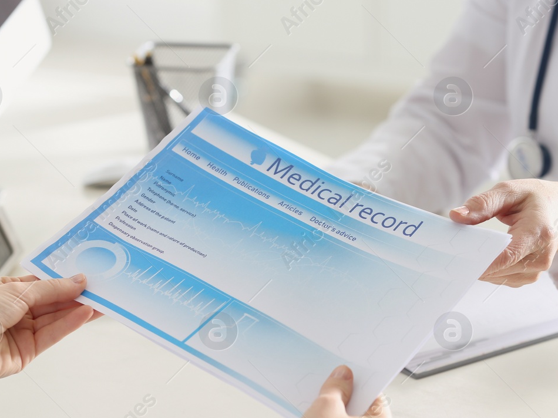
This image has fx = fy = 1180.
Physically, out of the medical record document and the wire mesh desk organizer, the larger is the medical record document.
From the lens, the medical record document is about 89.7 cm away.
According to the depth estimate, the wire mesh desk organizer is 144.8 cm from the camera.
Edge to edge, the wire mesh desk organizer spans 9.1 cm.
